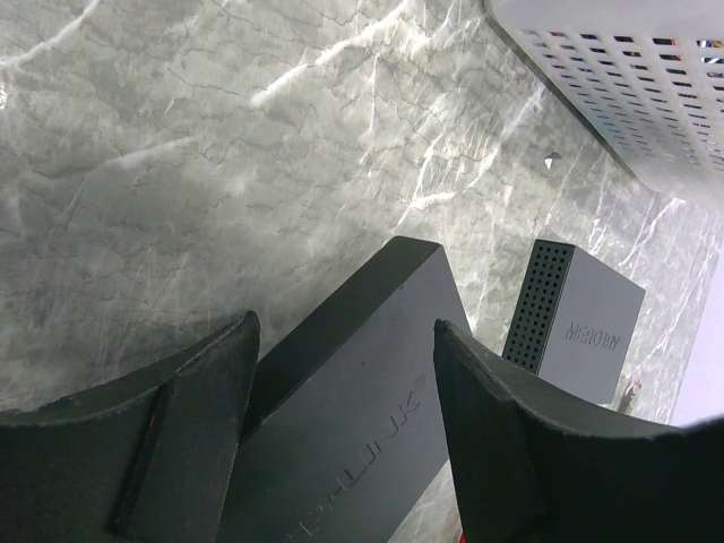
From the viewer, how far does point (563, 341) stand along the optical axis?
272 mm

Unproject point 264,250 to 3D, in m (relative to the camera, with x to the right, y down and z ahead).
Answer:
(-0.033, -0.008, 0.151)

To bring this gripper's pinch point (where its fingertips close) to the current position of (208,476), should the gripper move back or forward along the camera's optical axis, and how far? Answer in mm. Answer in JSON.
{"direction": "back", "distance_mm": 43}

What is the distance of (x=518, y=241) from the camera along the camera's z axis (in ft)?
0.857

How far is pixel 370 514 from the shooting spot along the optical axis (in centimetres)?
17.4

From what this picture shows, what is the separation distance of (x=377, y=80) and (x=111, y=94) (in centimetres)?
9.4

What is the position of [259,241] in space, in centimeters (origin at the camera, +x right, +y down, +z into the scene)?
(-3.4, -1.1, 14.9)

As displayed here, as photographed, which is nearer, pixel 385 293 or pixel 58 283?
pixel 58 283

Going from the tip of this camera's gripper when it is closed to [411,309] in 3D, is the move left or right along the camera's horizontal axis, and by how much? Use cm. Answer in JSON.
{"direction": "right", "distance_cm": 2.5}

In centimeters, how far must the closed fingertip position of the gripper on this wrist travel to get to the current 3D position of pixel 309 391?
2.4

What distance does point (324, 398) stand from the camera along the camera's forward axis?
14.7 cm

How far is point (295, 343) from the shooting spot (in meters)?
0.158

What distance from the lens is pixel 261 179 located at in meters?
0.145

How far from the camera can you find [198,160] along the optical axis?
0.130m

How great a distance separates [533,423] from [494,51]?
198 mm

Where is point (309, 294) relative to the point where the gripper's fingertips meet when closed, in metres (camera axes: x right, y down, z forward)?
(-0.013, -0.010, 0.018)

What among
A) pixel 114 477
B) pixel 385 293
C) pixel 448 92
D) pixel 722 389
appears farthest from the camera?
pixel 722 389

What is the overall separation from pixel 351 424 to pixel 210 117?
112 mm

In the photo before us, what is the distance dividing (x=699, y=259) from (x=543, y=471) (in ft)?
2.241

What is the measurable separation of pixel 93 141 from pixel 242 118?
43 millimetres

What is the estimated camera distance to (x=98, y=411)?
0.070 metres

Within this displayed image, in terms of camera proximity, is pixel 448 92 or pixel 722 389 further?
pixel 722 389

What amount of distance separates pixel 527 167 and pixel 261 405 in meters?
0.198

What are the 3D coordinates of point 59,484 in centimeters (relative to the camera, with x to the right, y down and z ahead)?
(-3.8, 2.7, 5.6)

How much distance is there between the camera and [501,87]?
0.221 metres

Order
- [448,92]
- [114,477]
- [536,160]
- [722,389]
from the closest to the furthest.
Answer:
[114,477]
[448,92]
[536,160]
[722,389]
